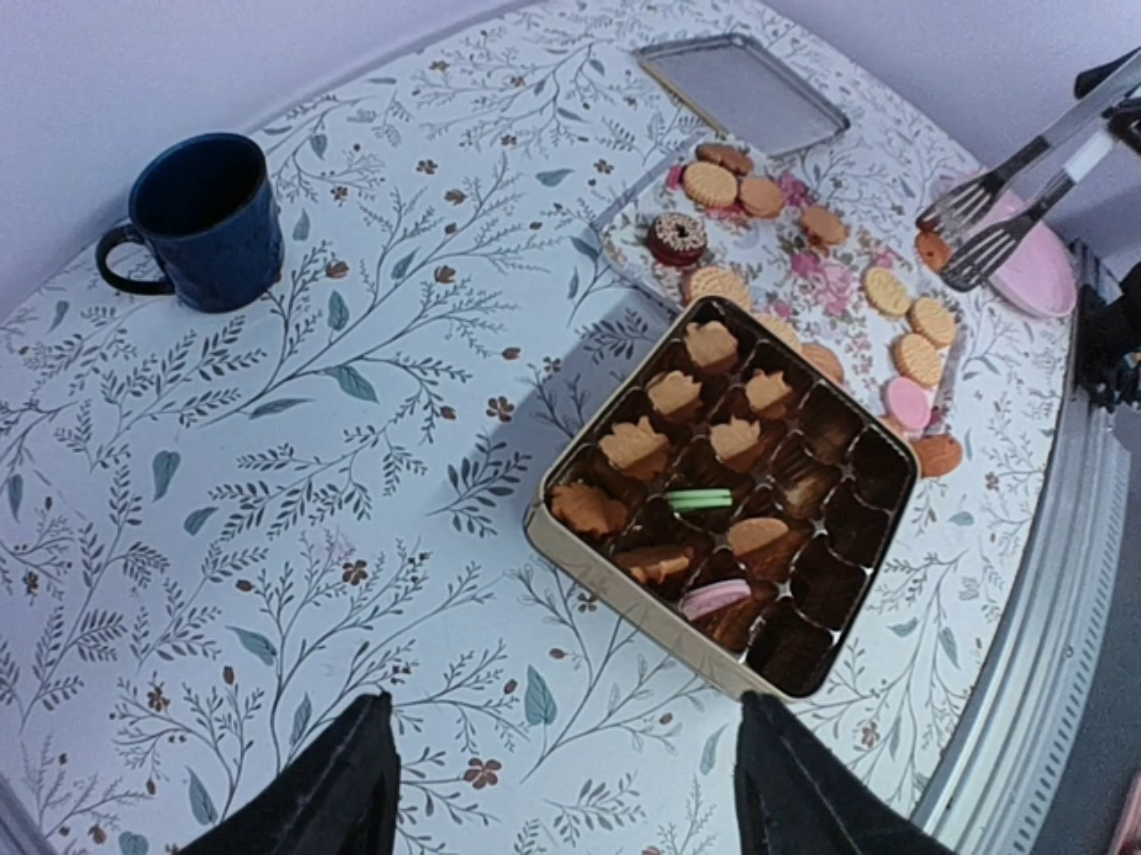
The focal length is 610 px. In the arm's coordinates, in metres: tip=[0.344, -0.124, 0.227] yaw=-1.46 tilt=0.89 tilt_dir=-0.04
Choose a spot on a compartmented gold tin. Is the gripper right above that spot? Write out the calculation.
Compartmented gold tin: at (817, 467)
Spot straight below the gripper: (489, 694)
Gap right in the image ≈ 0.185 m
Gap up in the image ≈ 0.123 m
Image right, in the arm's axes = (cos(yaw), sin(yaw)) = (cos(-1.46), sin(-1.46)) = (0.111, -0.994)
Image up, in the arm's axes = (-sin(yaw), cos(yaw)) = (0.994, 0.111)
Move = gap right · image right + gap up · image up = 0.185 · (0.111, -0.994) + 0.123 · (0.994, 0.111) = (0.143, -0.170) m
Goal = tip + move = (0.344, -0.124) + (0.143, -0.170) = (0.487, -0.294) m
Distance to move = √(0.143² + (-0.170)²) = 0.222 m
Lined up (within 0.02 m)? 0.222 ≥ 0.02, so no
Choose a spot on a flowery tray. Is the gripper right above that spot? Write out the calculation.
Flowery tray: at (797, 284)
Spot straight below the gripper: (489, 694)
Gap right in the image ≈ 0.226 m
Gap up in the image ≈ 0.292 m
Image right, in the arm's axes = (cos(yaw), sin(yaw)) = (cos(-1.46), sin(-1.46)) = (0.111, -0.994)
Image up, in the arm's axes = (-sin(yaw), cos(yaw)) = (0.994, 0.111)
Move = gap right · image right + gap up · image up = 0.226 · (0.111, -0.994) + 0.292 · (0.994, 0.111) = (0.315, -0.192) m
Goal = tip + move = (0.344, -0.124) + (0.315, -0.192) = (0.659, -0.316) m
Distance to move = √(0.315² + (-0.192)²) = 0.369 m
Lined up (within 0.02 m)? 0.369 ≥ 0.02, so no
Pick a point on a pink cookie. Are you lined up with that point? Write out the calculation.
Pink cookie: at (904, 399)
Spot straight below the gripper: (489, 694)
Gap right in the image ≈ 0.302 m
Gap up in the image ≈ 0.195 m
Image right, in the arm's axes = (cos(yaw), sin(yaw)) = (cos(-1.46), sin(-1.46)) = (0.111, -0.994)
Image up, in the arm's axes = (-sin(yaw), cos(yaw)) = (0.994, 0.111)
Move = gap right · image right + gap up · image up = 0.302 · (0.111, -0.994) + 0.195 · (0.994, 0.111) = (0.227, -0.279) m
Goal = tip + move = (0.344, -0.124) + (0.227, -0.279) = (0.571, -0.403) m
Distance to move = √(0.227² + (-0.279)²) = 0.360 m
Lined up (within 0.02 m)? 0.360 ≥ 0.02, so no
